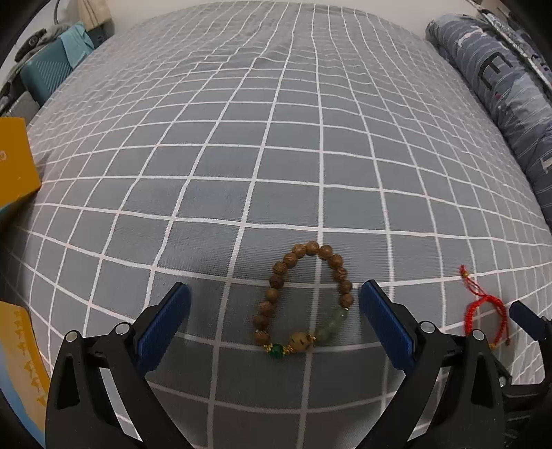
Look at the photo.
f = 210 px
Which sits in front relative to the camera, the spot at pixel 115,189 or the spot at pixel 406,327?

The spot at pixel 406,327

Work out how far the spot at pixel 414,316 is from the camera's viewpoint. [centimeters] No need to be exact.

11 cm

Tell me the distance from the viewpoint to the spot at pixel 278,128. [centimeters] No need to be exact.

18 cm

